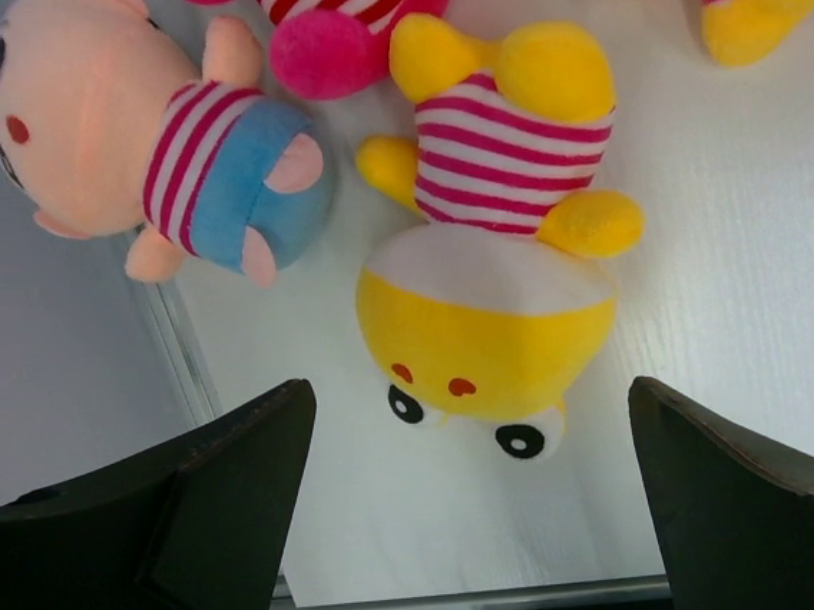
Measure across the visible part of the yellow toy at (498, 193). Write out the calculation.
Actual span ≈ 15.6 cm
Opposite edges: (486, 421), (508, 36)
Span in the image = sqrt((508 - 486)^2 + (421 - 36)^2) = 386 px
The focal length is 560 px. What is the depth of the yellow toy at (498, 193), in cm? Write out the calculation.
Distance from the camera = focal length * actual span / span in the image = 560 * 15.6 / 386 = 22.6 cm
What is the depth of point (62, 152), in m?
0.241
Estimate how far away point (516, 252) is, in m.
0.234
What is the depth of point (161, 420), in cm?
40.5
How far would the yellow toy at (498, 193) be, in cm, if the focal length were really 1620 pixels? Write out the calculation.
Distance from the camera = focal length * actual span / span in the image = 1620 * 15.6 / 386 = 65.5 cm
